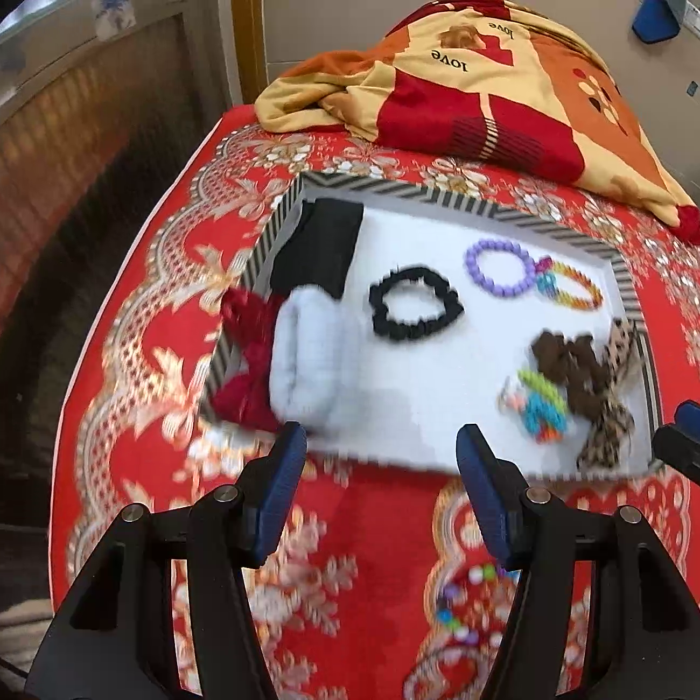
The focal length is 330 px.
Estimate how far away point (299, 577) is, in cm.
16.4
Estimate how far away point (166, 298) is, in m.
0.235
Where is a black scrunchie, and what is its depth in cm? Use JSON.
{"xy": [385, 327], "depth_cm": 22.5}
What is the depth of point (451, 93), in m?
0.336
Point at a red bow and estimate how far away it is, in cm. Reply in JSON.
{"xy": [242, 402], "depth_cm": 17.8}
